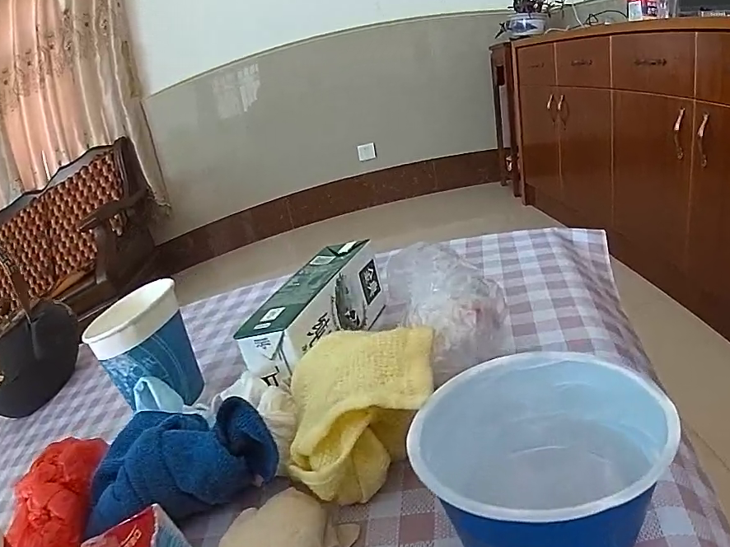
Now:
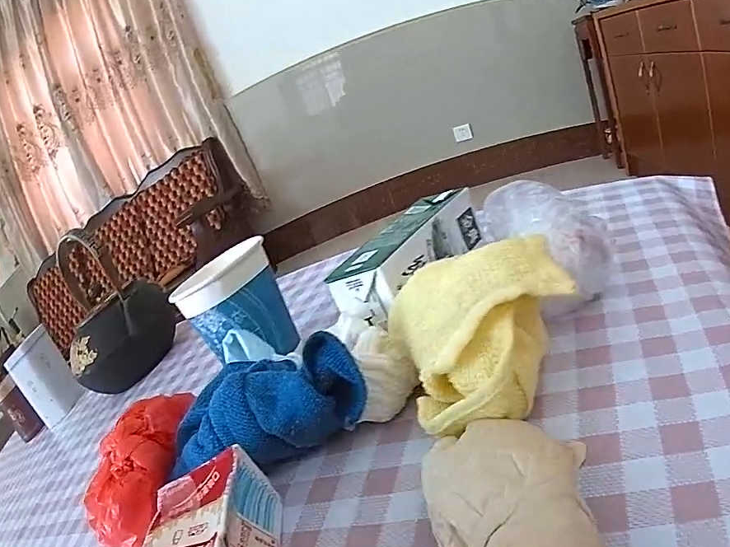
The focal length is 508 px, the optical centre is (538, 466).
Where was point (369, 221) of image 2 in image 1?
[266, 236]
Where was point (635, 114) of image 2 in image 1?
[538, 144]
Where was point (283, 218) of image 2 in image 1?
[183, 228]
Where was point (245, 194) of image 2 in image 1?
[149, 200]
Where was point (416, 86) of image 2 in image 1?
[328, 101]
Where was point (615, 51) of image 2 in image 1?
[528, 81]
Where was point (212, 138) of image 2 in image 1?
[125, 138]
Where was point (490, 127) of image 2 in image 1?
[393, 147]
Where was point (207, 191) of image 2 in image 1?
[113, 194]
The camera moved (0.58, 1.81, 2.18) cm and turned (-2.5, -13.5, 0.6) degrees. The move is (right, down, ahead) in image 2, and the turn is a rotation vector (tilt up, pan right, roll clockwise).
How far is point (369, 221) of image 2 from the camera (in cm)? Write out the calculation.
Same point in image 1: (266, 236)
Lens distortion: too large to triangulate
Depth by eye ≈ 229.9 cm
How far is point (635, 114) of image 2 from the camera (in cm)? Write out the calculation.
Same point in image 1: (538, 144)
Lens distortion: too large to triangulate
Depth by eye ≈ 156.6 cm
